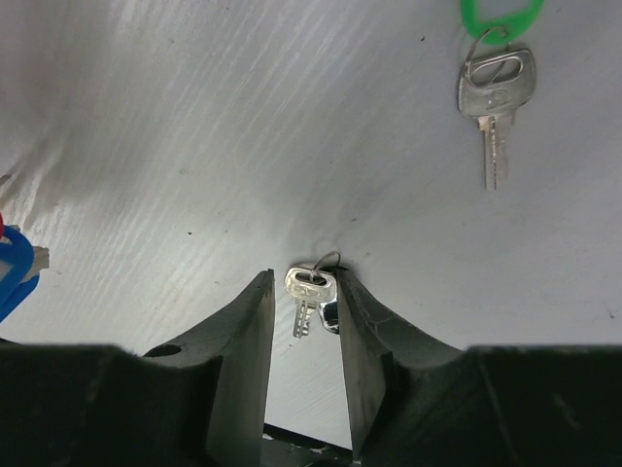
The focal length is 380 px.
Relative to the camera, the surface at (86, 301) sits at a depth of 18 centimeters.
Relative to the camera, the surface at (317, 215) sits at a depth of 16 centimeters.
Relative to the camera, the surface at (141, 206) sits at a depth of 15 centimeters.
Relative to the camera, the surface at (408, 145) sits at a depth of 14 centimeters.
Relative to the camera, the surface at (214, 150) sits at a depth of 14 centimeters.
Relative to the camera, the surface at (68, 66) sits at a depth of 12 centimeters.
